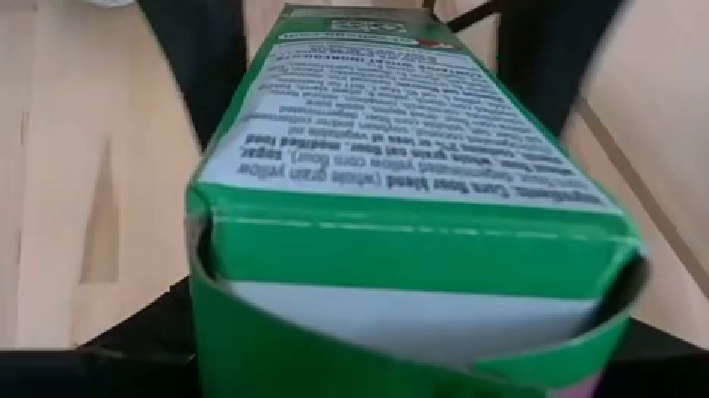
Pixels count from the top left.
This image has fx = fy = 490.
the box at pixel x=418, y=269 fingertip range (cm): 6.7
